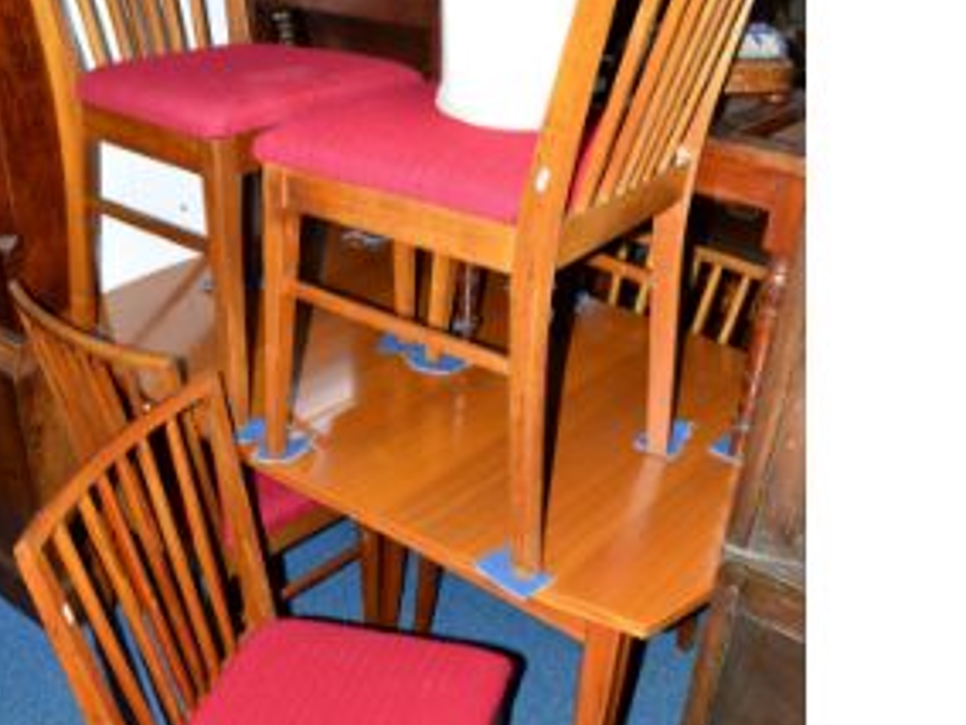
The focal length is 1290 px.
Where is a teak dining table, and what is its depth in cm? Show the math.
Location: (464, 495)
Edges: (171, 270), (681, 617)
Span in pixels = √((681 - 171)² + (617 - 270)²) = 617 px
True span ≈ 83.4 cm
Distance from the camera = focal length × true span / span in pixels = 1290 × 83.4 / 617 = 174.4 cm
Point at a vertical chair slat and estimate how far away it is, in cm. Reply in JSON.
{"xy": [647, 18], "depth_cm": 128.7}
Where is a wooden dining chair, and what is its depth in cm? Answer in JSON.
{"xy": [576, 137], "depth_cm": 131.3}
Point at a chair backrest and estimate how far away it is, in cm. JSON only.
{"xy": [681, 1], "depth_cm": 130.6}
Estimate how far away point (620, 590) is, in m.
1.53
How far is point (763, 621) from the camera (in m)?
1.34
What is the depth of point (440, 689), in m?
1.56
